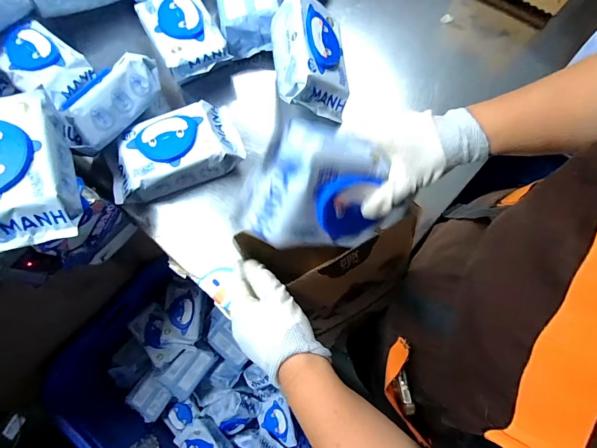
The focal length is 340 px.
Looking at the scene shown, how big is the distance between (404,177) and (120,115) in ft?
1.432

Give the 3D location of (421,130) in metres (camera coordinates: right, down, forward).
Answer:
(0.123, -0.093, 0.359)

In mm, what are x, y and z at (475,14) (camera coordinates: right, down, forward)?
(365, -432, 761)

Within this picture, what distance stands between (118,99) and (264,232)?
358mm

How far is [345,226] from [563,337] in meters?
0.214

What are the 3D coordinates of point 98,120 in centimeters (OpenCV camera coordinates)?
(-30.0, -15.4, 50.1)

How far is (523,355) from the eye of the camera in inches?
7.90

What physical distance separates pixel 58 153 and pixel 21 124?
5.3 cm

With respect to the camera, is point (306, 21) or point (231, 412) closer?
point (306, 21)

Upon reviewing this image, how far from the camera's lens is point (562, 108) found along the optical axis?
32.8cm

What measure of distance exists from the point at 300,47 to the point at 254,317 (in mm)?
421

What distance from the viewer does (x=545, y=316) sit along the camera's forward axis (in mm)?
204

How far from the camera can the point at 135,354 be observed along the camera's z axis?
1.012 meters

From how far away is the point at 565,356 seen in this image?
0.185m

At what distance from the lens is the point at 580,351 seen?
0.181 m

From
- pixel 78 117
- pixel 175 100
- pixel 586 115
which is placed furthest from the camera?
pixel 175 100

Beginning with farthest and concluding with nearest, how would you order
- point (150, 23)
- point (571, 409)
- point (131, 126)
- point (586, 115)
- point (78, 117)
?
point (150, 23), point (131, 126), point (78, 117), point (586, 115), point (571, 409)

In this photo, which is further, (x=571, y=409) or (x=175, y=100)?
(x=175, y=100)

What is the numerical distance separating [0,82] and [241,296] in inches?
26.23

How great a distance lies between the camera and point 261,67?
0.662 meters

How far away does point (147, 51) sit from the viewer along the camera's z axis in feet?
2.430

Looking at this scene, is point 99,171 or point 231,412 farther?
point 231,412

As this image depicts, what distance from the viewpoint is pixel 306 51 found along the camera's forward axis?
54.7 cm
